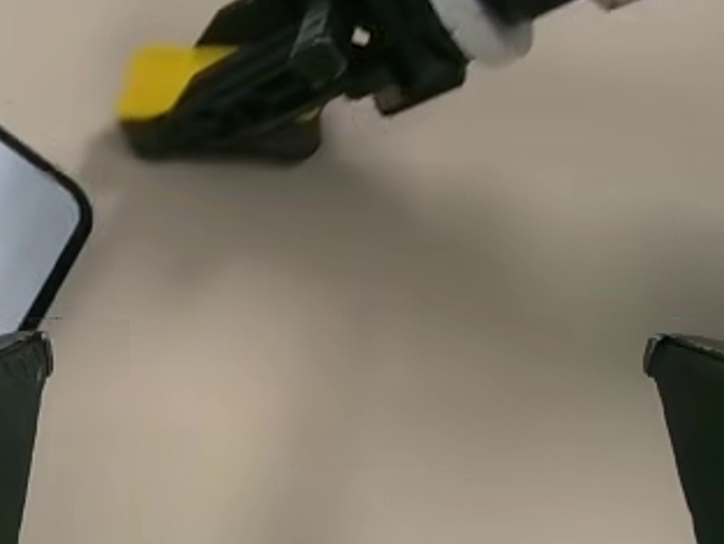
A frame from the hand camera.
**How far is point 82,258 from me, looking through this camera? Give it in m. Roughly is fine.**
0.28 m

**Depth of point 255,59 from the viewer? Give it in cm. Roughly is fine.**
28 cm

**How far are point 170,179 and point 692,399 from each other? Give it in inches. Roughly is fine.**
9 in

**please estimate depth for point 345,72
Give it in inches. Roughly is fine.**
11 in

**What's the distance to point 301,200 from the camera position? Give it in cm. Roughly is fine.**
31 cm

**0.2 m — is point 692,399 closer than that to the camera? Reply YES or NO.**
YES

